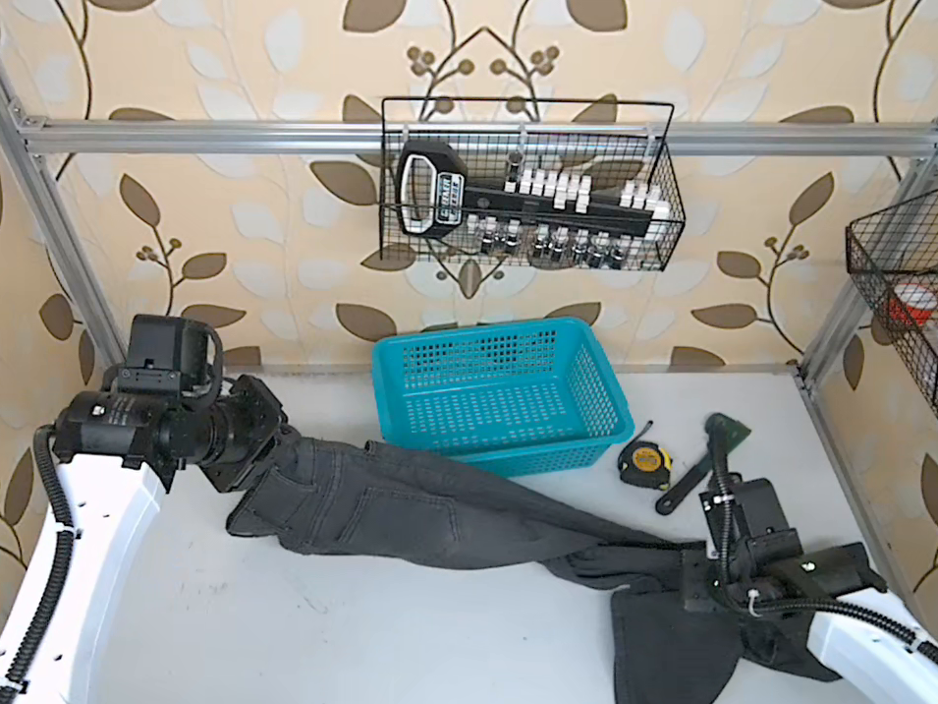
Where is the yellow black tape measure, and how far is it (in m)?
(644, 463), 1.066 m
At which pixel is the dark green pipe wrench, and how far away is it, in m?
(727, 431), 1.129 m
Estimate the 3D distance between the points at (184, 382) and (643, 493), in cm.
72.8
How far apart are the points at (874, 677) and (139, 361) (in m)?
0.60
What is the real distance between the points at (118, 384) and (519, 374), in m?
0.75
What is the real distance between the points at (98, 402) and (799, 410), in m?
1.08
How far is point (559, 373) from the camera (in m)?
1.20
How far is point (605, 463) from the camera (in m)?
1.11
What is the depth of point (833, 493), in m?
1.08
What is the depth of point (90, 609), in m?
0.45
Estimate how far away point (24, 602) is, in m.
0.45
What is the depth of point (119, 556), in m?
0.48
